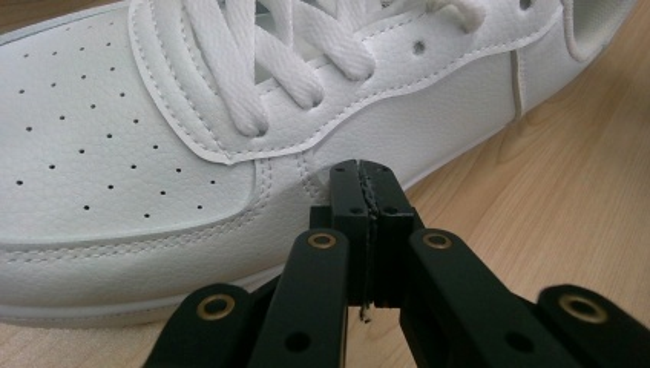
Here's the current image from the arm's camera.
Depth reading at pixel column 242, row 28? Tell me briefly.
Somewhere near 9.3 centimetres.
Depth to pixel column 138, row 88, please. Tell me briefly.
9.8 centimetres or so.
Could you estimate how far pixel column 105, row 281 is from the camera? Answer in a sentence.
Its depth is about 9.2 centimetres.
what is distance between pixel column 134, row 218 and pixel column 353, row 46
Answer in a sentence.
It's about 8.2 centimetres.
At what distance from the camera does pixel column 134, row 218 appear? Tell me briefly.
9.6 centimetres or so.
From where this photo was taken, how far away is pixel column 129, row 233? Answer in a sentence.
I'd estimate 9.4 centimetres.
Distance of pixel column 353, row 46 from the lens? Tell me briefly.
Around 10.0 centimetres.
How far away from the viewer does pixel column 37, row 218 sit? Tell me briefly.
8.9 centimetres or so.
